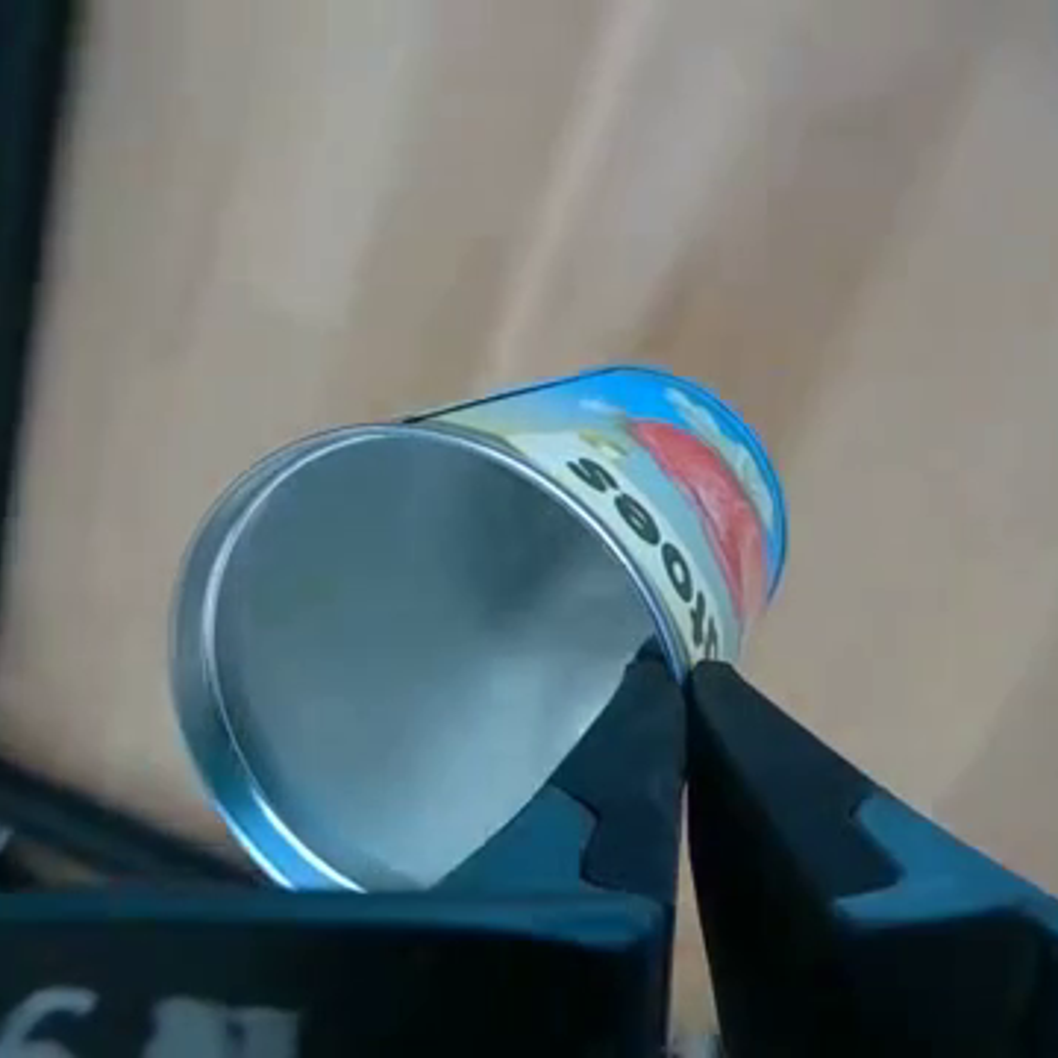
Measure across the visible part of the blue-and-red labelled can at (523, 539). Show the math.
Actual size: about 10.2 cm
Opposite edges: (203, 778), (714, 398)
Apparent size = sqrt((714 - 203)^2 + (778 - 398)^2) = 637 px
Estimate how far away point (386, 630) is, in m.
0.136
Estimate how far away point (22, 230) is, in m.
0.295
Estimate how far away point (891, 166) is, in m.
0.251
